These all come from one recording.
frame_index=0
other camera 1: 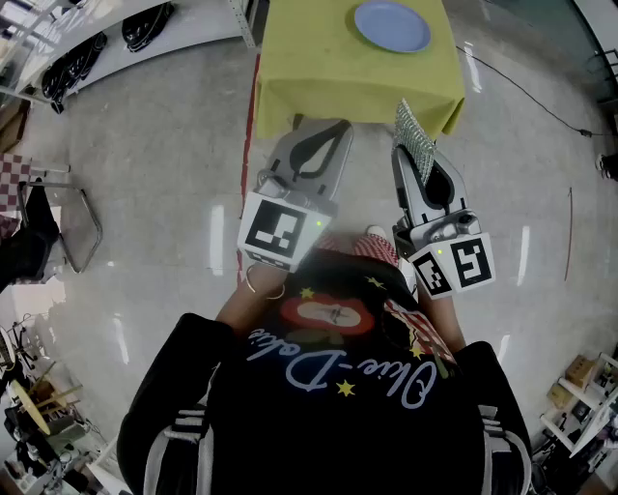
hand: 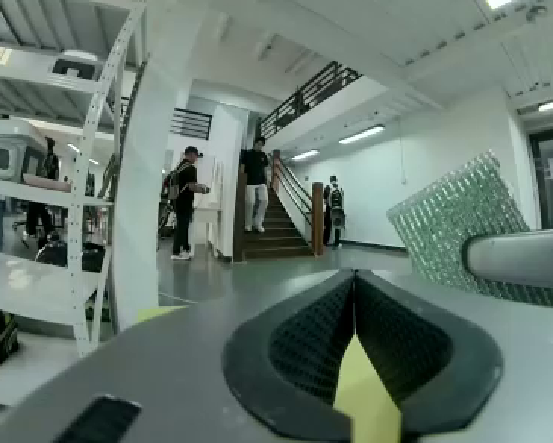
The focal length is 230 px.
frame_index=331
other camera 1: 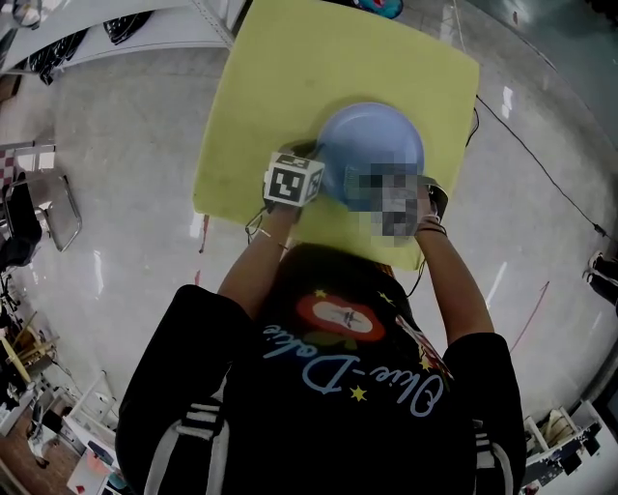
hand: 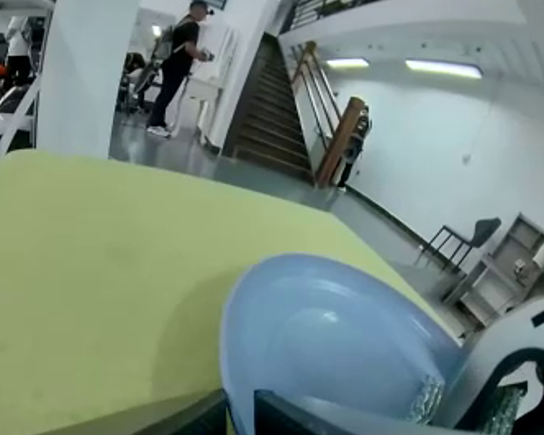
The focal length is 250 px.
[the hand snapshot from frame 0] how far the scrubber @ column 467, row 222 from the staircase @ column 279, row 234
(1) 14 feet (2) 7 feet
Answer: 1
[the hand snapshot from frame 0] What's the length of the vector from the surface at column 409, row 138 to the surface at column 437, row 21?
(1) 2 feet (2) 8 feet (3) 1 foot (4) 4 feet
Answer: 2
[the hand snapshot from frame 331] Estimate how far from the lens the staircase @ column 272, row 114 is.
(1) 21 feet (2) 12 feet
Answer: 2
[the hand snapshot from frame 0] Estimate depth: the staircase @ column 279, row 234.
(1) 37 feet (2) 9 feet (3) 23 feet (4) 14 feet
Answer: 4
